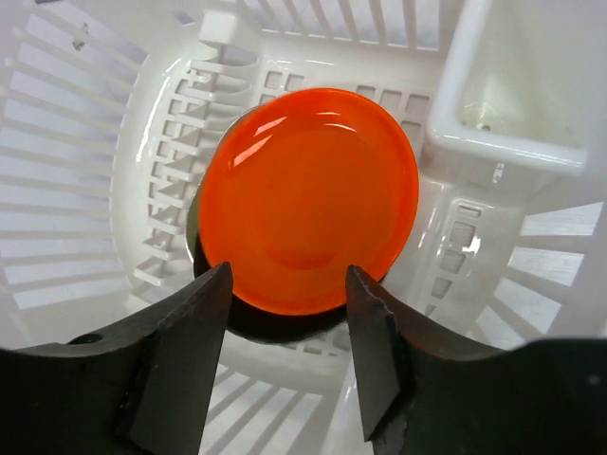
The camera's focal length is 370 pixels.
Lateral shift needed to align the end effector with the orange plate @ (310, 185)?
My estimate is 0.4 in right.
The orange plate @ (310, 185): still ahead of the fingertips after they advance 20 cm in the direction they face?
no
